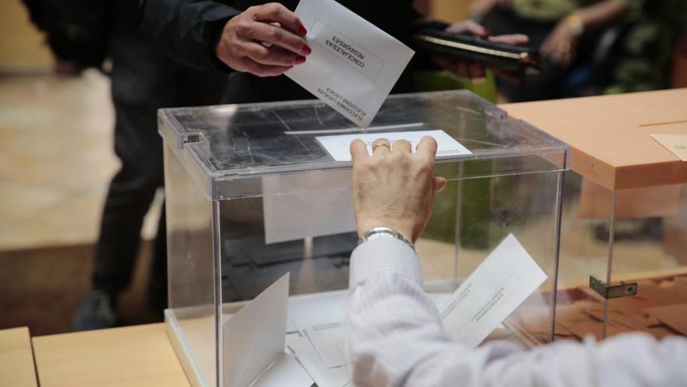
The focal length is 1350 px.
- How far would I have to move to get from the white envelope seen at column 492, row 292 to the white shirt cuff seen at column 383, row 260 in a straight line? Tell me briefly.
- Close to 1.2 ft.
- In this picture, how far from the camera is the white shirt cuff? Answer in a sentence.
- It's about 4.7 ft away.
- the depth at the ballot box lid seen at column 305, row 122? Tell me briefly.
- Somewhere near 6.0 ft.
